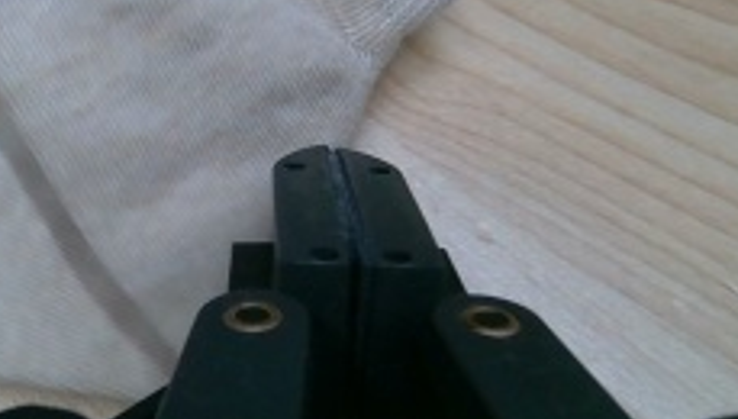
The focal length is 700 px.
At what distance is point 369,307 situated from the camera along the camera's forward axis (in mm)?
73

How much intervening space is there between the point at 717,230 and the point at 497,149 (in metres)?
0.039

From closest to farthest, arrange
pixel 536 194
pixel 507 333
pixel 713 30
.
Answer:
1. pixel 507 333
2. pixel 536 194
3. pixel 713 30

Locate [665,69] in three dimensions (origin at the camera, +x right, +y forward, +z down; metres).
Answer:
(0.056, 0.143, -0.027)

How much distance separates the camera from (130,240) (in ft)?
0.291

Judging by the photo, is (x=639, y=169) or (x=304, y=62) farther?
(x=639, y=169)

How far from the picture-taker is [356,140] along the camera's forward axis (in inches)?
4.51

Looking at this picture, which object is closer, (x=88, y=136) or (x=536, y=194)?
(x=88, y=136)

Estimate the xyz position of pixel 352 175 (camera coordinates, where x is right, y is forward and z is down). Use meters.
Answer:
(-0.002, 0.090, -0.004)

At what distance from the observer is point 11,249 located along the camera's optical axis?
0.087 metres

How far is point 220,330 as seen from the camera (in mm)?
65

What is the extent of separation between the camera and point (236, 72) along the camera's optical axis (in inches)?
3.77

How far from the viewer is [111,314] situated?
0.088 meters

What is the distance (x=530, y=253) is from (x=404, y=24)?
4.3cm

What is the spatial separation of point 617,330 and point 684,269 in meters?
0.017

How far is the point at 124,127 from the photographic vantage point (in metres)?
0.090

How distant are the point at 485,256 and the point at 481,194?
0.011 meters

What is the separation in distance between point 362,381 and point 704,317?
72 millimetres

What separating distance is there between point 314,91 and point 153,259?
0.108ft

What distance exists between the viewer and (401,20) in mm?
110

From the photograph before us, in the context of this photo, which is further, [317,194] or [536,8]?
[536,8]

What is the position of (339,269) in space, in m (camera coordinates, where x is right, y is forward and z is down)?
(-0.003, 0.073, 0.006)

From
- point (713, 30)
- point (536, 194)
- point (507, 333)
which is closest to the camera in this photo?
point (507, 333)
